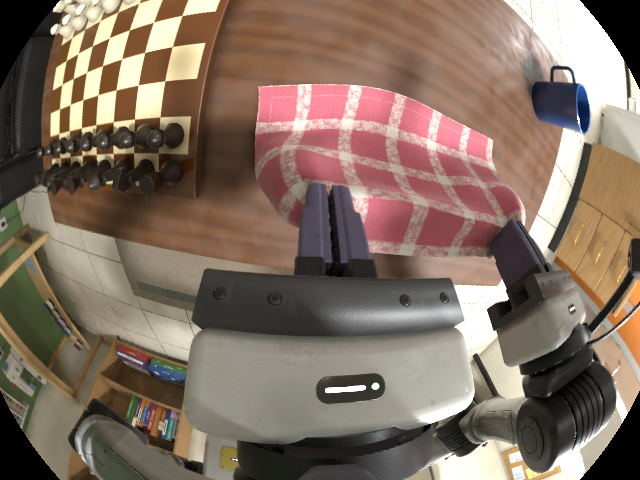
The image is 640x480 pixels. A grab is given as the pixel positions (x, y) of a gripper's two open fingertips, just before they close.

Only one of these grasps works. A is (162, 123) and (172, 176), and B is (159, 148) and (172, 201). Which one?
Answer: B

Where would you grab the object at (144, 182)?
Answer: [[159, 149], [171, 200]]

